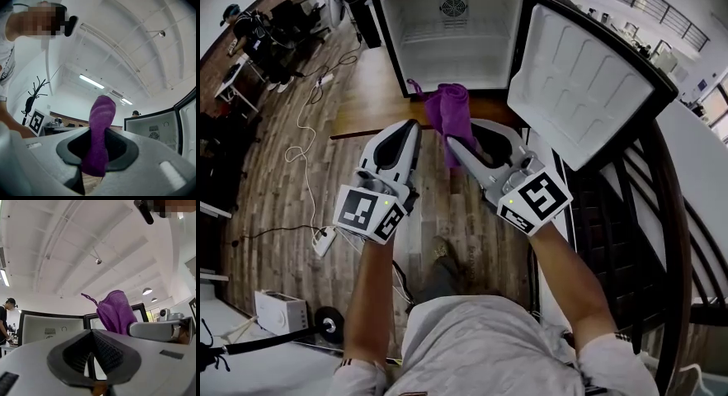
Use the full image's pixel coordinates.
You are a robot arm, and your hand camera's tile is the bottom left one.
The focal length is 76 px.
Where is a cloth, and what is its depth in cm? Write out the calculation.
Pixel: (117, 309)
Edge pixels: (99, 318), (127, 299)
Size in pixels = √((127 − 99)² + (318 − 299)²) = 34 px
Actual size ≈ 6.4 cm
Depth = focal length × actual size / size in pixels = 76 × 6.4 / 34 = 14.3 cm
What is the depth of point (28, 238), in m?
1.73
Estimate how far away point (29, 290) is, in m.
4.09
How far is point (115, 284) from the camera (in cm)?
443.8
